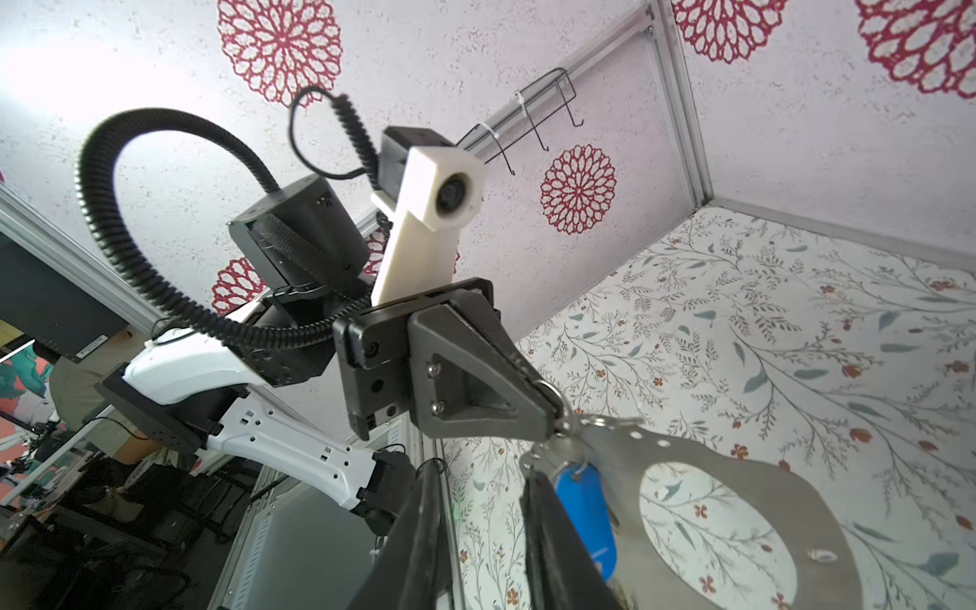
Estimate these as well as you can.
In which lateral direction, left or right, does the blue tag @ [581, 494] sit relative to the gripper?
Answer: right
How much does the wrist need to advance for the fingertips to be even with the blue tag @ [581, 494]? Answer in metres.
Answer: 0.026
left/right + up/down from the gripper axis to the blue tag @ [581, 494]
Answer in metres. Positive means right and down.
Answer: [0.040, 0.040]
